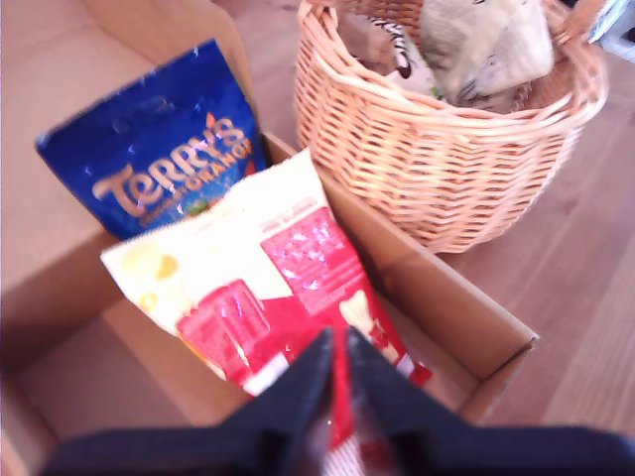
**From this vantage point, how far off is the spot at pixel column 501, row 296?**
Roughly 30.7 centimetres.

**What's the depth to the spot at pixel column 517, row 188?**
Roughly 25.5 centimetres.

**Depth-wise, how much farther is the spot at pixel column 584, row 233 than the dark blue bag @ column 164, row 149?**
Roughly 10.5 centimetres.

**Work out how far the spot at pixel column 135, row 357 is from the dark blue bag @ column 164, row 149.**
Roughly 12.0 centimetres.

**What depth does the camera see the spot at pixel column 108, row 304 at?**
Roughly 27.5 centimetres.

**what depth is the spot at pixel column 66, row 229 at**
Roughly 23.9 centimetres.

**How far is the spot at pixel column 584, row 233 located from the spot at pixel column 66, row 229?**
Roughly 35.2 centimetres.

